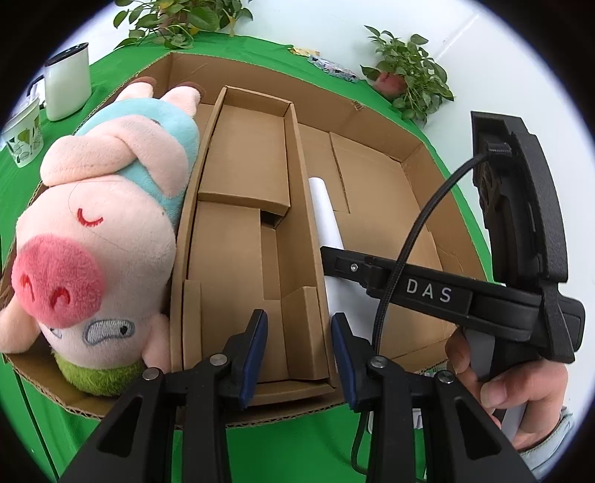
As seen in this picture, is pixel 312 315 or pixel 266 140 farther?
pixel 266 140

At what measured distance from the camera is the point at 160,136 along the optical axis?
8.3cm

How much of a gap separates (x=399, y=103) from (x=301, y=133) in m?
0.705

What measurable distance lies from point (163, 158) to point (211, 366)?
95 mm

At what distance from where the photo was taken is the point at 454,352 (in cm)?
10.3

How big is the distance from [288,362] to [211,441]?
9.0cm

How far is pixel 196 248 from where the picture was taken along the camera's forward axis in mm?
132

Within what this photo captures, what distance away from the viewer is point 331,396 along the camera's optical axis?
10.9 cm

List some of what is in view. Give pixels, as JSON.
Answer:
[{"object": "counter", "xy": [260, 48]}]

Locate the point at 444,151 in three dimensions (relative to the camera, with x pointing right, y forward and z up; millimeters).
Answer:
(581, 709, 426)

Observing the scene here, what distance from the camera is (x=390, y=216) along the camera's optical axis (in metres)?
0.299

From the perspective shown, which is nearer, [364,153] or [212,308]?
[212,308]

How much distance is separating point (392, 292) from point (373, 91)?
40.59 inches

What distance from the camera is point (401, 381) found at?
0.064m

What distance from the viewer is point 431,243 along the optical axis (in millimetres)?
322

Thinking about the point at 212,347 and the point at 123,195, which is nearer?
the point at 123,195

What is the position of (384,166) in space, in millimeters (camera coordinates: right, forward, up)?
(148, 359, 160)

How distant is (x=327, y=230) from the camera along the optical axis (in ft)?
0.622
